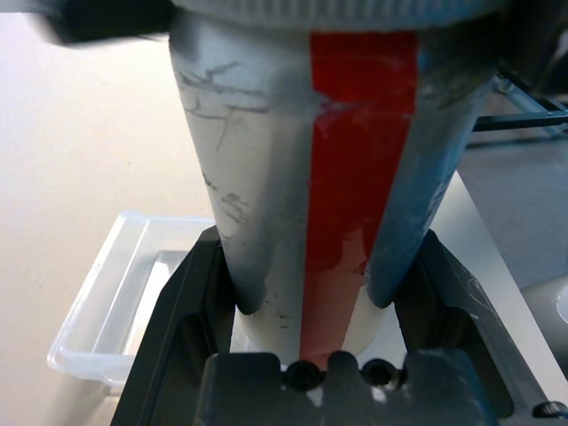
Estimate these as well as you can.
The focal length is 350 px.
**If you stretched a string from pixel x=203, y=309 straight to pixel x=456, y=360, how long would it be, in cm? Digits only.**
5.3

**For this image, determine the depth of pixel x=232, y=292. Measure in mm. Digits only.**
101

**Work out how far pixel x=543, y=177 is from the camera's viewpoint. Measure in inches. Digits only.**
45.7

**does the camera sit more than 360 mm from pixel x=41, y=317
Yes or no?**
no

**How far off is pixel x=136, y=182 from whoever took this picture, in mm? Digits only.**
299

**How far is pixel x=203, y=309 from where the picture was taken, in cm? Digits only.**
8.1

